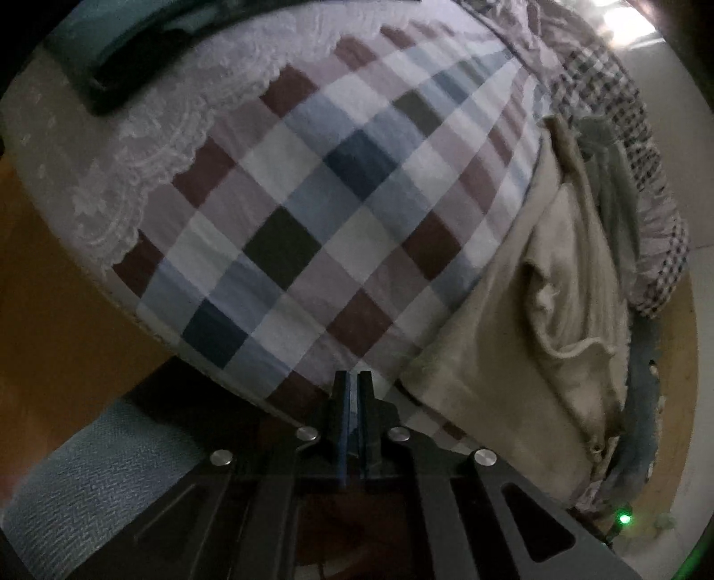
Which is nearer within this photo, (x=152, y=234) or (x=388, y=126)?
(x=152, y=234)

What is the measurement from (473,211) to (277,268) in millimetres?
95

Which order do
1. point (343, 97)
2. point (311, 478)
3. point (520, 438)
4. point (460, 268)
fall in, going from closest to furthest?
1. point (311, 478)
2. point (343, 97)
3. point (460, 268)
4. point (520, 438)

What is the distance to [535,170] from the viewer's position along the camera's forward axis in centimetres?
14.9

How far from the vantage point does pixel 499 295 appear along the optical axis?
0.439 ft

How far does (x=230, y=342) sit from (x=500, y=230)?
5.50 inches

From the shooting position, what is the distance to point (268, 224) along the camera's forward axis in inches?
3.68

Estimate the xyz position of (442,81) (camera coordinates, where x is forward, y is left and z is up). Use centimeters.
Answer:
(11.1, -5.2, 13.1)

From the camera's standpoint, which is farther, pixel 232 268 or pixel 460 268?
pixel 460 268

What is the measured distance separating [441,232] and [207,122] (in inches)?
4.29

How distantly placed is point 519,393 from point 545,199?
13.5 cm

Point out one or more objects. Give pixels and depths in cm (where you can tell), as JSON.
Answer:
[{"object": "small-checked garment", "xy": [645, 163]}, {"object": "beige garment", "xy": [558, 312], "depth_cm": 14.2}, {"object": "big-checked cloth", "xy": [335, 201], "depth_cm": 9.9}, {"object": "white lace cloth", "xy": [134, 156]}]

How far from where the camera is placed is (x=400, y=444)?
74 millimetres

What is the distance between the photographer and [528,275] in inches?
5.41

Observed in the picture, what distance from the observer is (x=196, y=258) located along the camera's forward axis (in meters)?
0.086

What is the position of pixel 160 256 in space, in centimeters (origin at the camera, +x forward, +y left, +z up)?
(8.1, 6.9, 2.0)

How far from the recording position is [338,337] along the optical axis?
113mm

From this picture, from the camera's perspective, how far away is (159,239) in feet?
0.259
